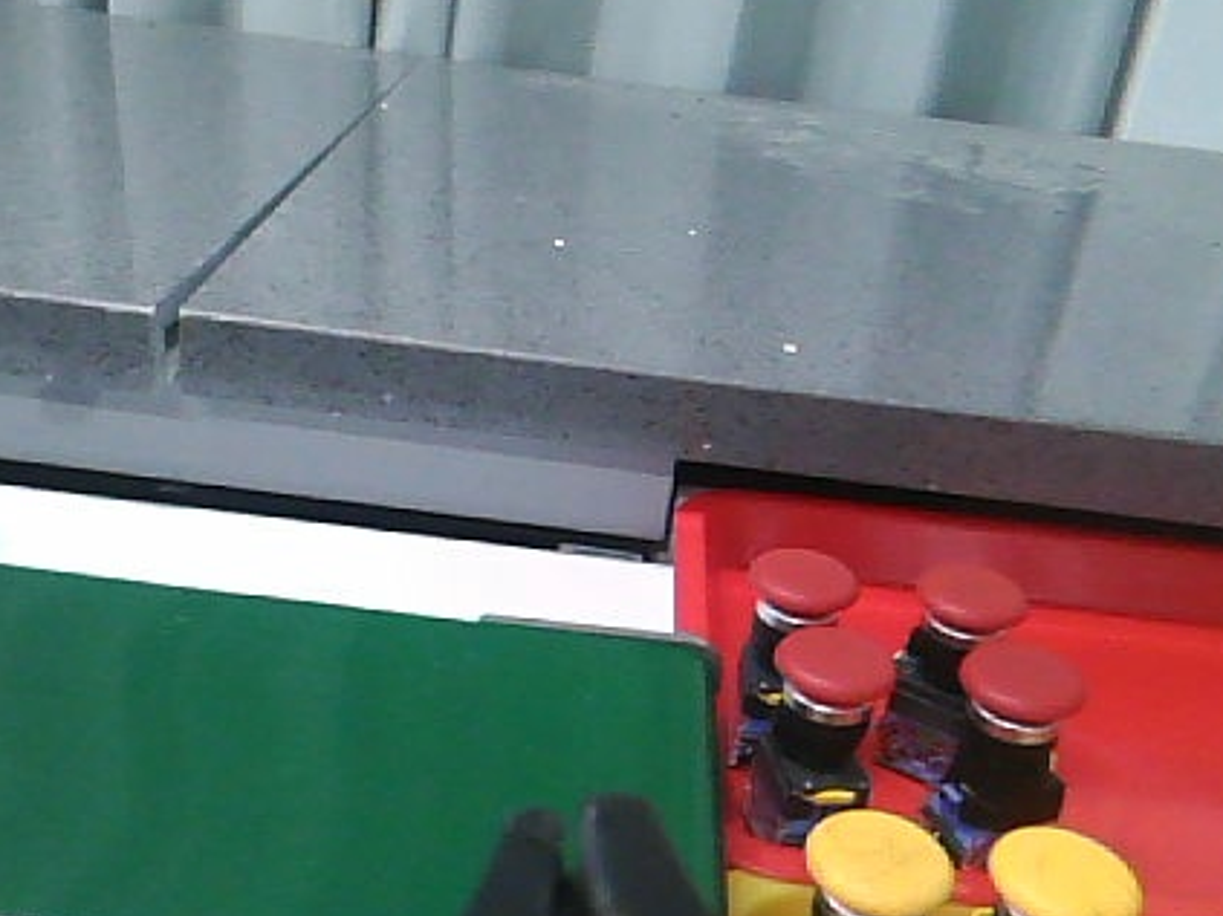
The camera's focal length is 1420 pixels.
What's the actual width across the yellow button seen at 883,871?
Approximately 3 centimetres

